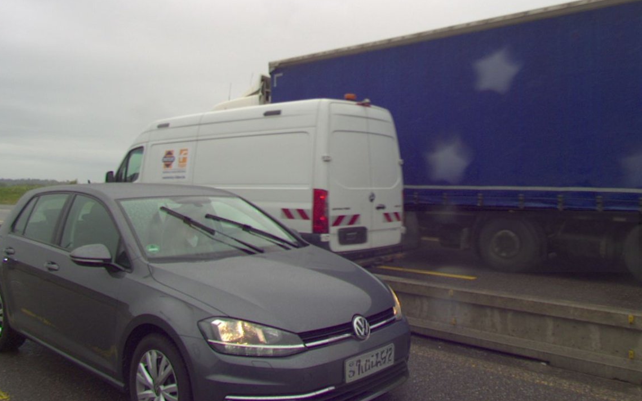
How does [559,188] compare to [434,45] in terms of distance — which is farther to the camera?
[434,45]

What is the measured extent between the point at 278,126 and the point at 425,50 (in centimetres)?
333

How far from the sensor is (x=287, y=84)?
12.8 meters

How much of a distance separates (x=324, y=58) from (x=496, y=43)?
12.2 feet

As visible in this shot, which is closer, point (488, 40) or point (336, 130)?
point (336, 130)

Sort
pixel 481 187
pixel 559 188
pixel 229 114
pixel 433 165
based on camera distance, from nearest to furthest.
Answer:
1. pixel 433 165
2. pixel 481 187
3. pixel 559 188
4. pixel 229 114

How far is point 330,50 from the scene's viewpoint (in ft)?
36.7

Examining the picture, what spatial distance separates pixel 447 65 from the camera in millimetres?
9351

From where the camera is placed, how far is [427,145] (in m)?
6.22

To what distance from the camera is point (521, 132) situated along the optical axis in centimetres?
859

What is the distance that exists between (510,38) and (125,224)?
22.2ft

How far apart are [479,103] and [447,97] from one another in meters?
0.69

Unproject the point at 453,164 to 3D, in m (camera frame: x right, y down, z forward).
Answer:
(1.50, -0.40, 6.30)

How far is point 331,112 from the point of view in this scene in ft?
24.0

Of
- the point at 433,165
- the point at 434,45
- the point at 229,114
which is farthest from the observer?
the point at 434,45

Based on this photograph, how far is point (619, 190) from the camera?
7676 millimetres

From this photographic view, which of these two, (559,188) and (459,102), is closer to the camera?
(459,102)

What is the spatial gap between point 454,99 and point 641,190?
3175mm

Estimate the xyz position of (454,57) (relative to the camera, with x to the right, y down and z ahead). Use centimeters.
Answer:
(225, -234, 927)

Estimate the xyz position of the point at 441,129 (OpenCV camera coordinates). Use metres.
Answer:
(1.35, -0.77, 6.22)

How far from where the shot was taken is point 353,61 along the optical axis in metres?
10.8

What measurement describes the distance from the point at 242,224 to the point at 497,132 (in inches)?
122

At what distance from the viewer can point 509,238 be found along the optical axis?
742cm
